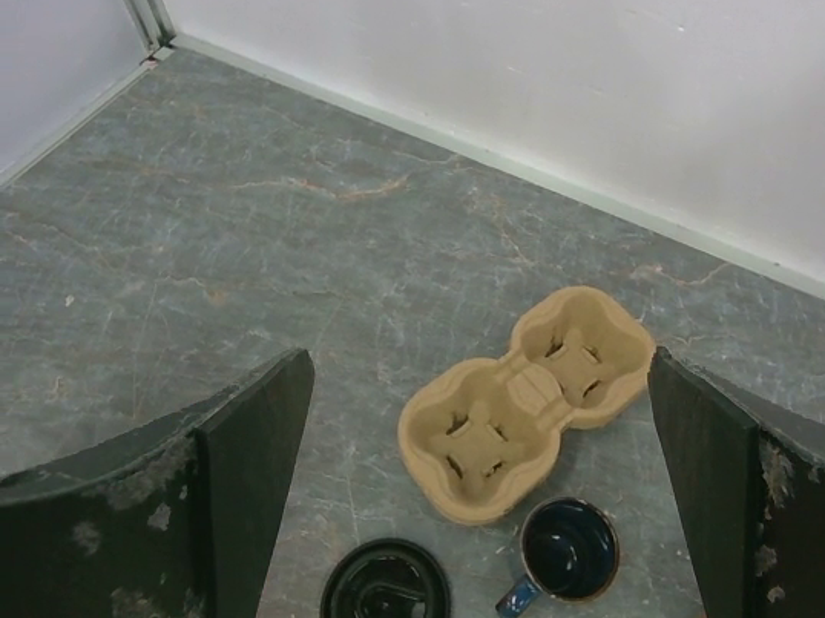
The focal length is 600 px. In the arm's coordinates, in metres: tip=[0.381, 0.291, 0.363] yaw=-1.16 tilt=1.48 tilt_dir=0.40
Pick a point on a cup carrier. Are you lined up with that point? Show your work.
Cup carrier: at (522, 404)
Spot straight below the gripper: (449, 582)
Offset right in the picture ≈ 0.050 m
Offset up in the picture ≈ 0.111 m
Picture right, in the arm's axes = (cos(yaw), sin(yaw)) = (cos(-1.16), sin(-1.16)) = (0.399, -0.917)
Picture up, in the arm's axes = (-sin(yaw), cos(yaw)) = (0.917, 0.399)
Move = offset right × picture right + offset up × picture up = 0.050 × (0.399, -0.917) + 0.111 × (0.917, 0.399) = (0.122, -0.002) m
Goal = tip + move = (0.381, 0.291) + (0.122, -0.002) = (0.503, 0.289) m
Distance to move = √(0.122² + (-0.002)²) = 0.122 m
Lined up (within 0.02 m)? 0.122 ≥ 0.02, so no
